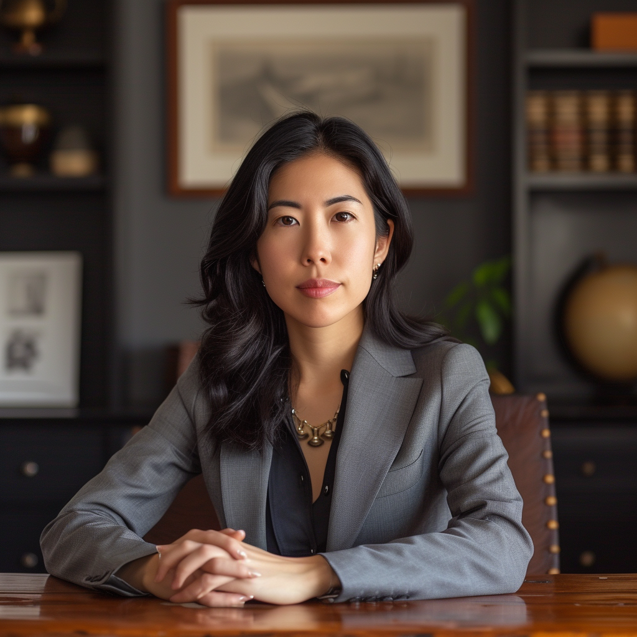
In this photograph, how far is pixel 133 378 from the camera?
3250 millimetres

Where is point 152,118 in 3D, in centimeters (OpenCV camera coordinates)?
(-73, -88, 324)

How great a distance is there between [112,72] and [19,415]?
1389 mm

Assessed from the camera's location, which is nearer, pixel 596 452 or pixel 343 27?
pixel 596 452

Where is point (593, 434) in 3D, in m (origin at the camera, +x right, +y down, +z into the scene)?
(0.97, 0.41, 2.60)

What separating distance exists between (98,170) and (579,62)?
6.72ft

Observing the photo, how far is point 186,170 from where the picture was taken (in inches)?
126

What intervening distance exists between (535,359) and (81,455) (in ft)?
6.21

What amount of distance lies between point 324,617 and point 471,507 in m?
0.40

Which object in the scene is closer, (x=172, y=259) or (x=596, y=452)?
(x=596, y=452)

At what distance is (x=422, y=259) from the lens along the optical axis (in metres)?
3.22

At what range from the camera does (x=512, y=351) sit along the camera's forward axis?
2957mm

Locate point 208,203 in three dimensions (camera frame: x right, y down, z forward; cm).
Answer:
(-49, -51, 325)

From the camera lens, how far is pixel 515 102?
2.85 m

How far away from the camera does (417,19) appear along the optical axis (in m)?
3.14

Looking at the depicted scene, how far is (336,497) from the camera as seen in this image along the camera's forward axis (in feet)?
4.45

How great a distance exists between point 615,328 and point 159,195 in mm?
1977

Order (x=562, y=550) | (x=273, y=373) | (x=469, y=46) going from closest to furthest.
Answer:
1. (x=273, y=373)
2. (x=562, y=550)
3. (x=469, y=46)

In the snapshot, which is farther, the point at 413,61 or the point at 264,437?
the point at 413,61

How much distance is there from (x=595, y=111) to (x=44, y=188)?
2248 mm

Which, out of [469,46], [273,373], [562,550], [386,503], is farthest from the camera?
[469,46]

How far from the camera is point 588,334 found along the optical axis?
2889 mm

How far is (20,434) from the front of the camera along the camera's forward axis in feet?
8.90
